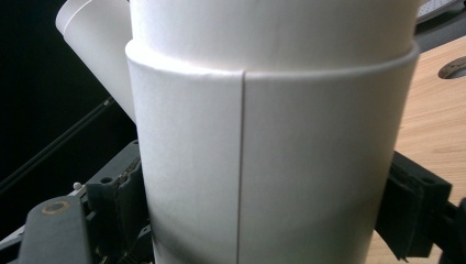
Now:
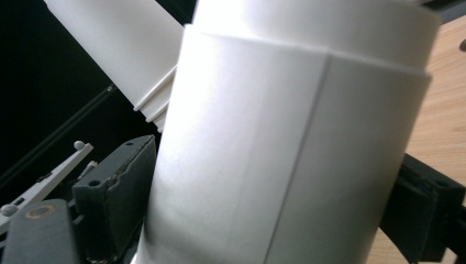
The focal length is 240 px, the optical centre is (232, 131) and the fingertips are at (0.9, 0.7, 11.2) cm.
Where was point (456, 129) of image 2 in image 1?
[436, 151]
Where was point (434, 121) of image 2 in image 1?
[415, 143]
